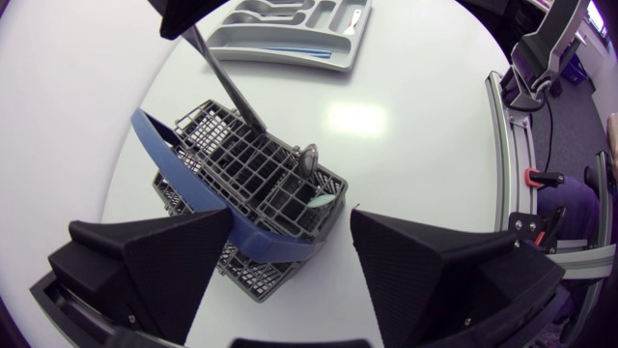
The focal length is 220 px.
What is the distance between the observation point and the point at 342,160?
33.2cm

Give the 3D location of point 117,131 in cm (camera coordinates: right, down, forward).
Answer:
(-52.9, -7.5, 46.9)

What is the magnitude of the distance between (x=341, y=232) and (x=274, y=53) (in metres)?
0.334

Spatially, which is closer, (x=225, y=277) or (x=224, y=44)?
(x=225, y=277)

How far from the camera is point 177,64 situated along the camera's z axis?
539 mm

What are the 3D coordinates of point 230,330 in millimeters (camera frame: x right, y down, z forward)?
(-117, 290, 271)

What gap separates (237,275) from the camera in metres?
0.194

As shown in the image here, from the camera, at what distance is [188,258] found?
6.2cm

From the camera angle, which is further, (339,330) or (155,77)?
(155,77)

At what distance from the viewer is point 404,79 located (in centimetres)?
35.7

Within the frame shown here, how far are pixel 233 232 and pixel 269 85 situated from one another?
0.357 metres

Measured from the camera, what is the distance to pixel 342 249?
287 mm

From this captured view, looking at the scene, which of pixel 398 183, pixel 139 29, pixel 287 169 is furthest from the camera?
pixel 139 29

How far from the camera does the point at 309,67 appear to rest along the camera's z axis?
1.350ft

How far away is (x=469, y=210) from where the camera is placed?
0.844 ft

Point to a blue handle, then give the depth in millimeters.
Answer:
(184, 183), 123 millimeters

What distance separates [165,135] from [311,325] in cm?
33.1

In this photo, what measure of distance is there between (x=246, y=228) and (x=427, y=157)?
0.985 ft
